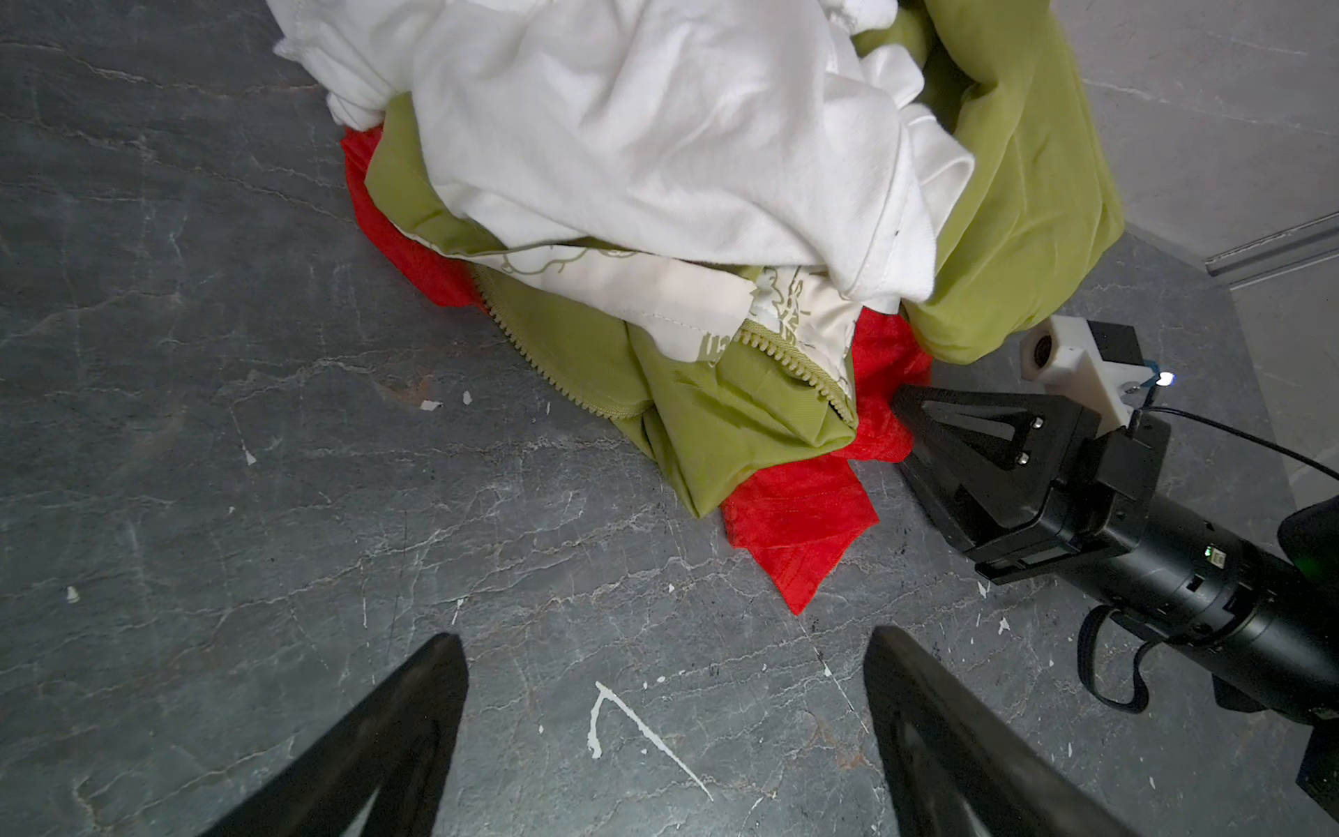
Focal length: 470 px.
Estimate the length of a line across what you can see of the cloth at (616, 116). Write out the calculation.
Actual span ≈ 24.0 cm
Endpoints: (304, 64), (969, 175)
Span in pixels = sqrt((969 - 304)^2 + (175 - 64)^2) = 674 px
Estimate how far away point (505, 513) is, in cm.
19.4
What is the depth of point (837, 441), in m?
0.205
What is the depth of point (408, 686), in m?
0.077
